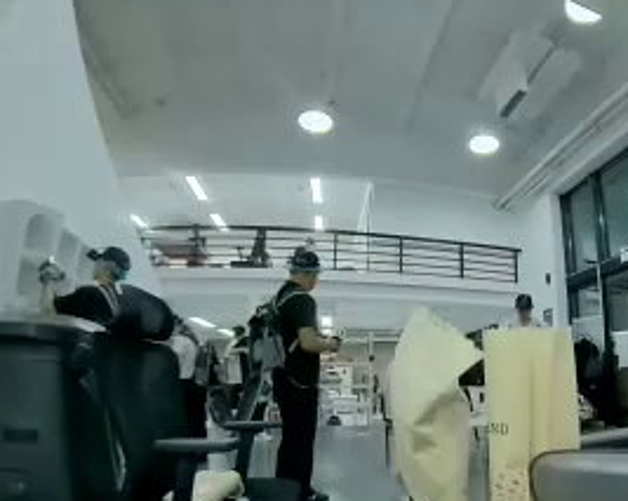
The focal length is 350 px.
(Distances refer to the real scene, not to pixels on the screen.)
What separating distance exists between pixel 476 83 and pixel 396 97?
1343 mm

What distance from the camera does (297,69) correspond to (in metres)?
5.981

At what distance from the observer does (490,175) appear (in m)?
6.870

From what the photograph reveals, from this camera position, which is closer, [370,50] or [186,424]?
[186,424]

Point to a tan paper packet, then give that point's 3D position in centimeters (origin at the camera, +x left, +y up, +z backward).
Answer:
[438,445], at (-2.7, -4.5, -7.0)

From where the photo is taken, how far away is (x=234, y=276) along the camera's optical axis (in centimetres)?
669.1

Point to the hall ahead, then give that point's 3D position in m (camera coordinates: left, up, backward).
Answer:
(297,351), at (0.118, -0.603, -2.167)

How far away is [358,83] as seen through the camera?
19.879ft

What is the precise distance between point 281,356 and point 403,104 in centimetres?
548.4

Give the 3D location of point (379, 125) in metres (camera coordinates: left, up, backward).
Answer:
(-1.104, 2.323, -6.705)

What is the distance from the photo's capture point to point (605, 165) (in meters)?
4.827

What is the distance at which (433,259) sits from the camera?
674.5 centimetres

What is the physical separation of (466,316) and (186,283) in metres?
5.227

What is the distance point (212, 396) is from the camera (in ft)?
11.103

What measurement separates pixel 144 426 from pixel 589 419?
5.670 metres

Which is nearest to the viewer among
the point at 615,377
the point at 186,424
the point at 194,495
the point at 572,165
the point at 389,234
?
the point at 194,495

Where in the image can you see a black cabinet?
[1,433]

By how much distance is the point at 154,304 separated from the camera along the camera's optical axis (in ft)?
4.704

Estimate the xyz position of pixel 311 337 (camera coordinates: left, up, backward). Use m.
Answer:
(0.027, -0.501, -2.099)

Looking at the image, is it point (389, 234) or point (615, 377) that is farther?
point (389, 234)

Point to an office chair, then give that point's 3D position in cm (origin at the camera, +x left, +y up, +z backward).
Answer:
(189,492), at (38.4, -61.7, -85.0)
